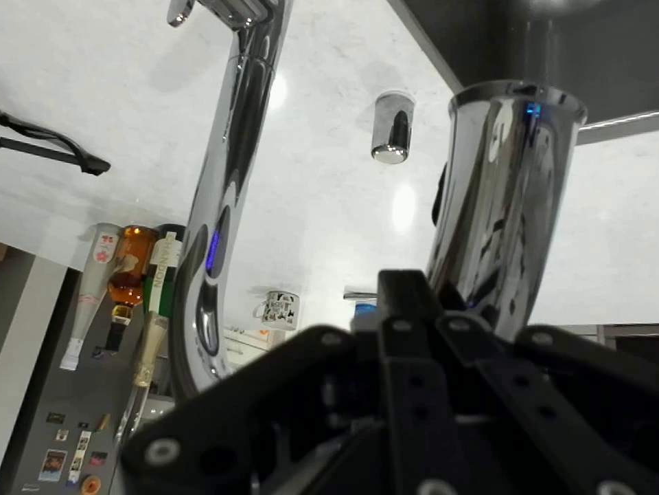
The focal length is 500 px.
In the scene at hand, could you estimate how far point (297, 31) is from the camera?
487 millimetres

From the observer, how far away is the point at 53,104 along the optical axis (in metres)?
0.65

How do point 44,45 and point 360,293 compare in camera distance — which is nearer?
point 44,45

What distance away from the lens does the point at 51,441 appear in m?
2.37

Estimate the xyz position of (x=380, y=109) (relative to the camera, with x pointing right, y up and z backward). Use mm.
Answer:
(56, 153, -564)

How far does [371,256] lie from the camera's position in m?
1.01

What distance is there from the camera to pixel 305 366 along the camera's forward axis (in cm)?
10.9

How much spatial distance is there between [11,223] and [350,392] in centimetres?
123.9

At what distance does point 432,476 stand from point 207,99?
1.931ft

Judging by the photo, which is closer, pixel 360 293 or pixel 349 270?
pixel 349 270

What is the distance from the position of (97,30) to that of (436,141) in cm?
40.0

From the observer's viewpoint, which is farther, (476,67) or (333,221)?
(333,221)

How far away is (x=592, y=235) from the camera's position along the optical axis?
0.82 m

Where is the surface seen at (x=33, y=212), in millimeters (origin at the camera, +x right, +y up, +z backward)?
(-626, 73, -1044)

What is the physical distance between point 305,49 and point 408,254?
540mm

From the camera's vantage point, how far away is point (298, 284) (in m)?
1.27

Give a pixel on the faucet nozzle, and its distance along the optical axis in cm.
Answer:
(507,207), 16.5 cm

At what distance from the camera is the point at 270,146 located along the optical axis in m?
0.69
